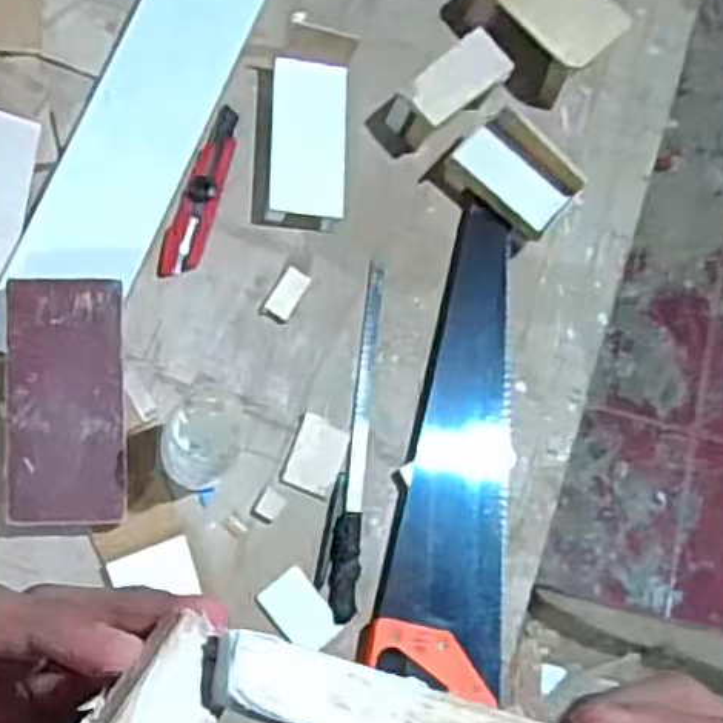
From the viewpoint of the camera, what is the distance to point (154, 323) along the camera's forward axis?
76.4 centimetres

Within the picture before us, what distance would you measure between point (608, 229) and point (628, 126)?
100 millimetres

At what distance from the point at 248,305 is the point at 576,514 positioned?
0.800 meters

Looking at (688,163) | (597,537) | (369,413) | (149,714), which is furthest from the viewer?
(688,163)

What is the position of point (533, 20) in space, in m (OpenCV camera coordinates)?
(0.145, -0.292, 0.863)

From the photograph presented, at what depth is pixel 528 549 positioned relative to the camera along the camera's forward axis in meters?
0.783

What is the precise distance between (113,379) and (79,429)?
47 millimetres

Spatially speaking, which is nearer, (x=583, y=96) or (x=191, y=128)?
(x=191, y=128)

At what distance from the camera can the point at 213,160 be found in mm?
812

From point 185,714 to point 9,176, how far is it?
650 millimetres

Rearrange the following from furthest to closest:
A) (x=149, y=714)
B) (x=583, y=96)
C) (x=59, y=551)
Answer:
1. (x=583, y=96)
2. (x=59, y=551)
3. (x=149, y=714)

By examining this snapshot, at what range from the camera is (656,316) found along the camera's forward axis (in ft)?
4.995

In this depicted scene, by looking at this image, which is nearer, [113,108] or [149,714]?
[149,714]

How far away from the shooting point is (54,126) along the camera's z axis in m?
0.784

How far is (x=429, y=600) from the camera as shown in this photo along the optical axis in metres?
0.740

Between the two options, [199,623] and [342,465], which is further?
[342,465]

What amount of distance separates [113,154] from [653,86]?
0.498 meters

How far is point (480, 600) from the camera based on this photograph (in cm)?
74.3

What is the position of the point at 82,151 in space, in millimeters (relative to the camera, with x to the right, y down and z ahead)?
(-239, -177, 788)

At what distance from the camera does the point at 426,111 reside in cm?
81.2

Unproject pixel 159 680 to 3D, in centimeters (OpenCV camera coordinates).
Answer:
(-4.5, 7.1, 19.5)

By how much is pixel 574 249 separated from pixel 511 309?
0.281ft

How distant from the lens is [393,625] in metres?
0.718
